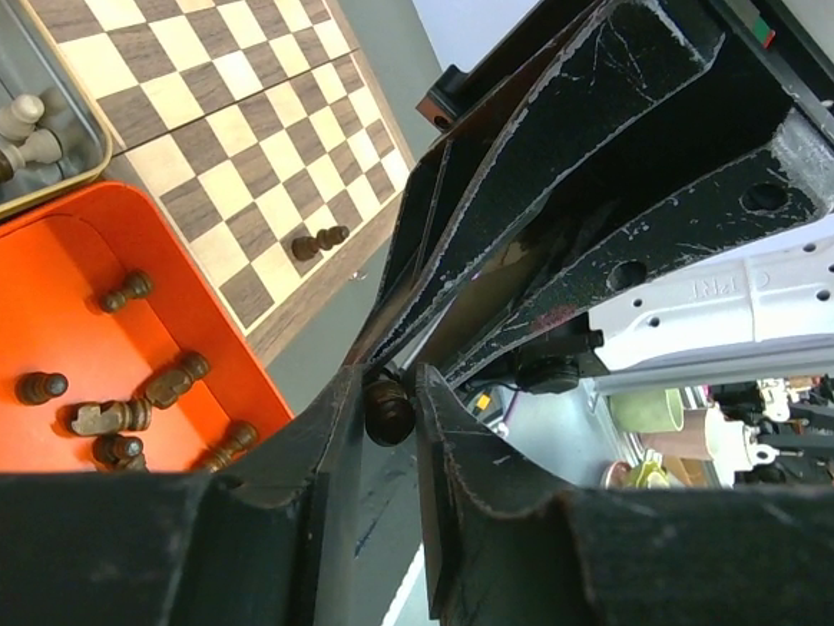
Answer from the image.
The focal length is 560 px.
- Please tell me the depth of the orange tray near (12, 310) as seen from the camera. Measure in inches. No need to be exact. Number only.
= 10
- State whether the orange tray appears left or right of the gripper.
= left
